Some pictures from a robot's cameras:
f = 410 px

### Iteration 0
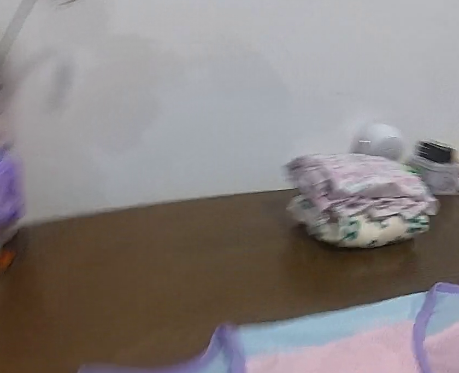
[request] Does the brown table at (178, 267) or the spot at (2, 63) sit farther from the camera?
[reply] the spot at (2, 63)
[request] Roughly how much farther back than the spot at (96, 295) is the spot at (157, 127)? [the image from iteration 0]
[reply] ~239 millimetres

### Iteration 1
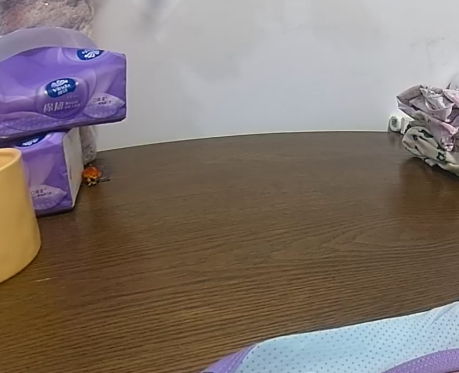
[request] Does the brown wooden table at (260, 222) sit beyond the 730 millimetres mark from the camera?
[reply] no
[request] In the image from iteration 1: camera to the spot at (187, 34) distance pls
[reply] ~544 millimetres
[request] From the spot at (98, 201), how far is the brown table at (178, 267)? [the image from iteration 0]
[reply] ~250 millimetres
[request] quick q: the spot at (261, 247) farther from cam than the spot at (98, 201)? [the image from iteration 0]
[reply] no
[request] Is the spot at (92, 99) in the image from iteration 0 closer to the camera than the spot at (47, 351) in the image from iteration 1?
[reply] no
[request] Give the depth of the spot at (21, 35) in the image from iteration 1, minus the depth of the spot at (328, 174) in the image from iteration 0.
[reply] -167 millimetres
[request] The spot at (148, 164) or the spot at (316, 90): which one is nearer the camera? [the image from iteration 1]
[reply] the spot at (148, 164)
